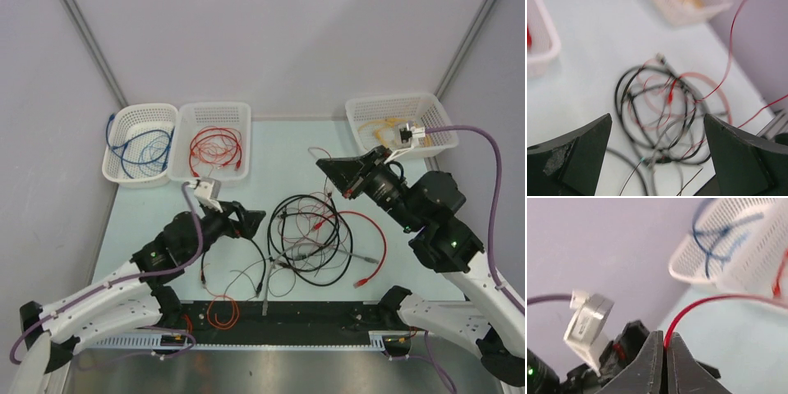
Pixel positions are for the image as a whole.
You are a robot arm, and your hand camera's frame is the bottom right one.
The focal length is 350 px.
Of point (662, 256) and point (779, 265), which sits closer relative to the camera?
point (779, 265)

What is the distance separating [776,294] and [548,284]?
1.637 ft

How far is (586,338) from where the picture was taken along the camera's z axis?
343 millimetres

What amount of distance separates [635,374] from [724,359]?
63.5 centimetres

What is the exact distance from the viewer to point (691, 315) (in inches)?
33.73

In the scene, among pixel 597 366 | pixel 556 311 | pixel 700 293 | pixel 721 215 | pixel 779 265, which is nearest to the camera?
pixel 597 366

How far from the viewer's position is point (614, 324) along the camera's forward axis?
903mm

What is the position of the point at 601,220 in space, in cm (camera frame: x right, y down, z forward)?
(-13.2, -17.7, 82.8)

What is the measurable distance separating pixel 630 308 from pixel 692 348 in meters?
0.219

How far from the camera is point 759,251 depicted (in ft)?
2.409

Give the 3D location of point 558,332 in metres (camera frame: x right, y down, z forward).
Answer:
(-0.234, 0.088, 0.831)

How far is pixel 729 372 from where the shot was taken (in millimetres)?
675

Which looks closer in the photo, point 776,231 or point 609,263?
point 776,231

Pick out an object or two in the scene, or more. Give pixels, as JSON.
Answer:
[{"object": "thin red wire", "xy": [725, 296]}]

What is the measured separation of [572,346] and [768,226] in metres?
0.544

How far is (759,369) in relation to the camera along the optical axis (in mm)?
636

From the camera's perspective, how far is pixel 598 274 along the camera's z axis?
85.3cm

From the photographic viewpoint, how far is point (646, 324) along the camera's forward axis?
939 millimetres
